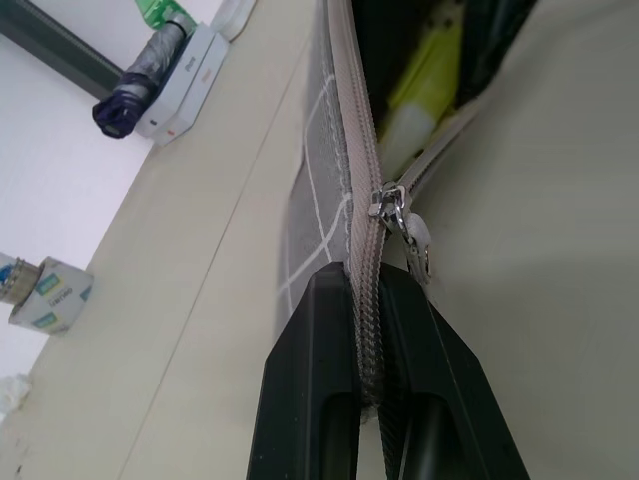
| measured distance the spot at pixel [477, 377] to the metal slider near [388, 204] (centimetres) | 3.7 |
| the metal slider near [388, 204] distance from viewpoint (centimetres) | 8.2 |
| the spot at pixel [321, 300] vs the spot at pixel [43, 23] nearer camera | spot at pixel [321, 300] |
